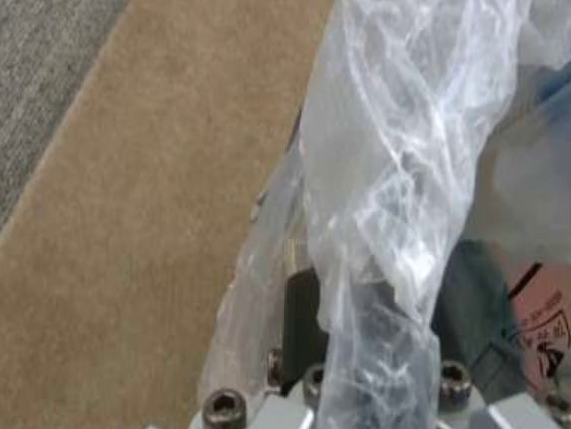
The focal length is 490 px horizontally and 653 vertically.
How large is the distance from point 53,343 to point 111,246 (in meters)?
0.091

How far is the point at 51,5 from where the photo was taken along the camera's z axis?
59.8cm

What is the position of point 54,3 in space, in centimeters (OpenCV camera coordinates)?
(-27.1, -18.5, 60.1)

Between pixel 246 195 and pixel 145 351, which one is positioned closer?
pixel 145 351

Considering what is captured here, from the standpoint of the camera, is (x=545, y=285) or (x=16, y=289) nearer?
(x=545, y=285)

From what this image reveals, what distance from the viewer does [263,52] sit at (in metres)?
0.679

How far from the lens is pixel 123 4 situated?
635mm

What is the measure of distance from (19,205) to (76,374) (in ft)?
0.463

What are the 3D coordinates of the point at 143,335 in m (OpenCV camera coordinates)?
(-0.138, 0.089, 0.478)

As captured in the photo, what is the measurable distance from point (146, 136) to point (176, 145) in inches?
1.33

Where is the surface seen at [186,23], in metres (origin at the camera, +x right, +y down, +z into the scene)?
(-0.126, -0.184, 0.653)

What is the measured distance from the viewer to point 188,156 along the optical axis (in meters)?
0.576

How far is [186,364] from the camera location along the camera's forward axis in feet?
1.578

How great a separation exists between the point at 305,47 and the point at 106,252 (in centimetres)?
35.9

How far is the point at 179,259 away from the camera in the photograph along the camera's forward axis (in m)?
0.522

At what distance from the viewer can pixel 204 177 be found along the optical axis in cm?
57.1

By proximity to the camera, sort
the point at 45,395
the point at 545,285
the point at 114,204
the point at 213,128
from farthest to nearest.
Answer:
1. the point at 213,128
2. the point at 114,204
3. the point at 45,395
4. the point at 545,285

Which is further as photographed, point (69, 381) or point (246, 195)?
point (246, 195)

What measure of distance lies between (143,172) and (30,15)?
0.640ft

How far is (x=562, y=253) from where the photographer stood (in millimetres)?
212

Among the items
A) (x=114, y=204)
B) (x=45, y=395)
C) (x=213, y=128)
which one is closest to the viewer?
(x=45, y=395)

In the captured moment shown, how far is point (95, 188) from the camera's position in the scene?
0.523 m

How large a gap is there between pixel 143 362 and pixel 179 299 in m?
0.061
